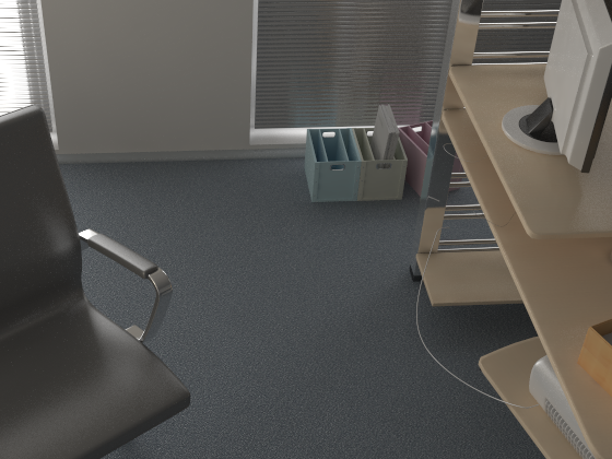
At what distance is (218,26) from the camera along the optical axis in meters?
3.76

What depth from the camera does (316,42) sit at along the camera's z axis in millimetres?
3935

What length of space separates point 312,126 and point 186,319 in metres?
1.22

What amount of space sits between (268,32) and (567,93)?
5.41ft

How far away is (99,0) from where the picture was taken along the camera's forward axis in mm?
3631

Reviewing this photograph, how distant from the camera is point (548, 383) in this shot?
264 cm

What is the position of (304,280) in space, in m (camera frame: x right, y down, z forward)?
(-0.01, 0.19, 3.53)

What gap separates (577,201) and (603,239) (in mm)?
204

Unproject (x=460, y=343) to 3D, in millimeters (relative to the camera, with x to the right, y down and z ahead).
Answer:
(525, 389, 3319)

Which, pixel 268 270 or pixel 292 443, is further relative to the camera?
pixel 268 270

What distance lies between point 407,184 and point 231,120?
778mm

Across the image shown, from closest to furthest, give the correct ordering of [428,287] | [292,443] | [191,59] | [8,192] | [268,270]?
[8,192] < [292,443] < [428,287] < [268,270] < [191,59]

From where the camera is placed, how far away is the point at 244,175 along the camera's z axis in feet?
13.2

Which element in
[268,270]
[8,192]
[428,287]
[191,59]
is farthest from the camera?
[191,59]

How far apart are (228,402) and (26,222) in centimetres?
96

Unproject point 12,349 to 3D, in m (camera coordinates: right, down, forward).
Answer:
(-0.76, 0.31, 2.49)

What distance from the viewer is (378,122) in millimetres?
3929

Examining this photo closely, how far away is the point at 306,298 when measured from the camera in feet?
11.3

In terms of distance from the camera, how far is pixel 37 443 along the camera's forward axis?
220cm

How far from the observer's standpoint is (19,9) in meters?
3.69

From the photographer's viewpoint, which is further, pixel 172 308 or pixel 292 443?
pixel 172 308

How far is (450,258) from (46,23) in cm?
175

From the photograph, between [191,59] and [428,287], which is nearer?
[428,287]
